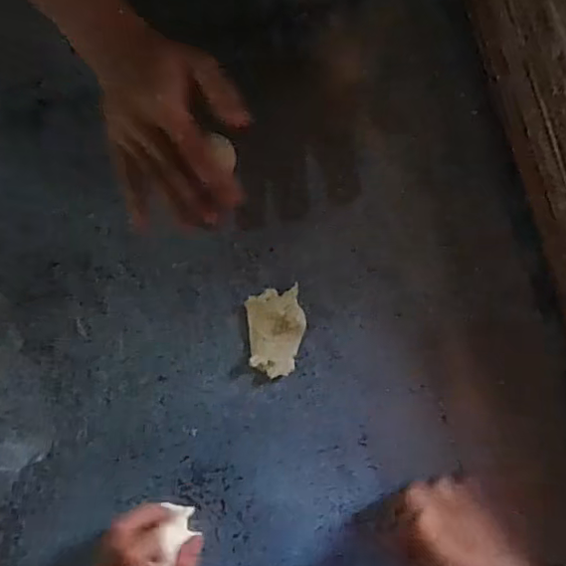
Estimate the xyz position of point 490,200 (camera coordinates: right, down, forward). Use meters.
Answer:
(0.178, -0.070, 0.494)

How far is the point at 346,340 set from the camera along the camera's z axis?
480mm

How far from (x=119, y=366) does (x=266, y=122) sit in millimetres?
250

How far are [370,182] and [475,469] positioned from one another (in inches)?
10.20

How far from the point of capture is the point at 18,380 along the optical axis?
0.48 meters

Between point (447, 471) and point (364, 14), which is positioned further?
point (364, 14)

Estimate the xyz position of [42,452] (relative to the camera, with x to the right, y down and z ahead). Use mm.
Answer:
(-205, 144, 467)

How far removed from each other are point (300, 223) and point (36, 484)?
0.32m

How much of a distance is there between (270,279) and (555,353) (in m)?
0.25

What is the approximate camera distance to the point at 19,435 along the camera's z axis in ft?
1.54

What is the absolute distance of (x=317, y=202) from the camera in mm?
502

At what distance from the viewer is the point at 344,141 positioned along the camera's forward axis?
0.51 meters

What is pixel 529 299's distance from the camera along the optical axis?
486 millimetres

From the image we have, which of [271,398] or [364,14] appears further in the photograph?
[364,14]

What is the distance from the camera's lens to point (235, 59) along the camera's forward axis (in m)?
0.52

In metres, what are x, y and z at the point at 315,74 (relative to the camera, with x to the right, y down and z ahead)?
(0.029, -0.185, 0.521)

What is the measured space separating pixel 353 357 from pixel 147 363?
0.18 m

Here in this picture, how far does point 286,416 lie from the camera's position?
472mm

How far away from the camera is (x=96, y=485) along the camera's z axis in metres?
0.46

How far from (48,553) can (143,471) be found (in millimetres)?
105
